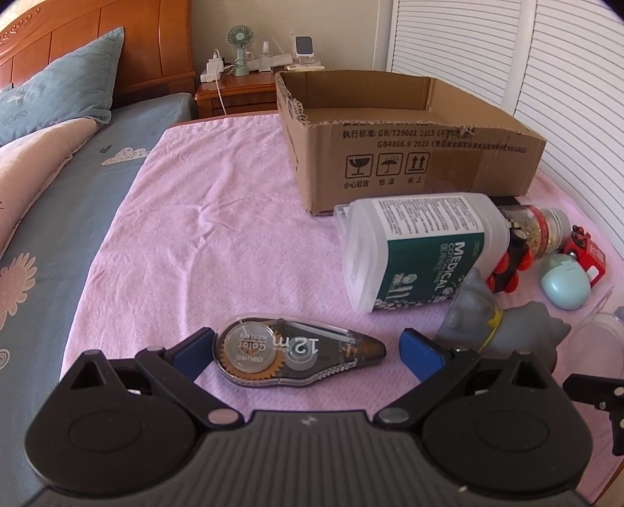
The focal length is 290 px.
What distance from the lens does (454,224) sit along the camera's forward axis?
0.13 metres

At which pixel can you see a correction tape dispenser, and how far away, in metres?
[300, 351], 0.132 metres

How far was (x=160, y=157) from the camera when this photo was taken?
30.6 cm

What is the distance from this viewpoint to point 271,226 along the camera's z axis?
0.22 metres

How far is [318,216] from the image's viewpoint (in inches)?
8.83

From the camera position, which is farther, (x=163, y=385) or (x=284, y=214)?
(x=284, y=214)

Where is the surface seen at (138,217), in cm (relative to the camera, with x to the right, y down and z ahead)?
(-15.0, -4.0, 22.5)

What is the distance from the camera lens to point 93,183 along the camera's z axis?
1.429 feet

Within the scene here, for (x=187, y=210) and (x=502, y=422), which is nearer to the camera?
(x=502, y=422)

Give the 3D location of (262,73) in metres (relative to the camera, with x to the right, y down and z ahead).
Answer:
(-0.166, -0.692, 0.898)

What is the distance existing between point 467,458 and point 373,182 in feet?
0.64

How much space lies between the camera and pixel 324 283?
0.18 meters

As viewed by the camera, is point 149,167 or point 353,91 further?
point 353,91

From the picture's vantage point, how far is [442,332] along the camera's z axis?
0.12 m

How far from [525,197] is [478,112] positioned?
0.12 meters

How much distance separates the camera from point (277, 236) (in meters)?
0.21

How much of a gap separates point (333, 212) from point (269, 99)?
0.76 meters

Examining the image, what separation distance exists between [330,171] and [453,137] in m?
0.10
